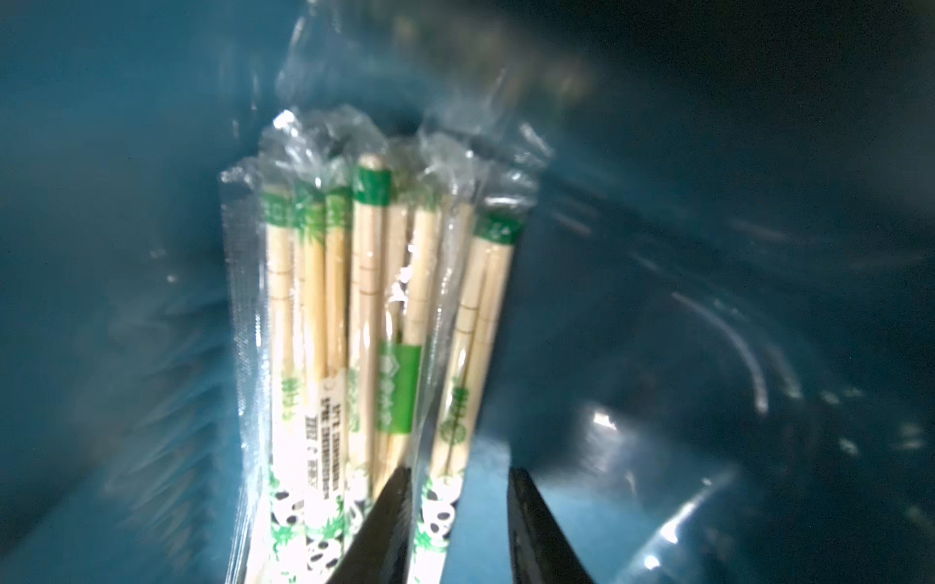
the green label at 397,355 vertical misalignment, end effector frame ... Up: 1.5 inches.
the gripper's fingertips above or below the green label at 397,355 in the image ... Below.
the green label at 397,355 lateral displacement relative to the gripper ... Left: 0.6 inches.
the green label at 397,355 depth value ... 3.3 inches.
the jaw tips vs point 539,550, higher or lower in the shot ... Higher.
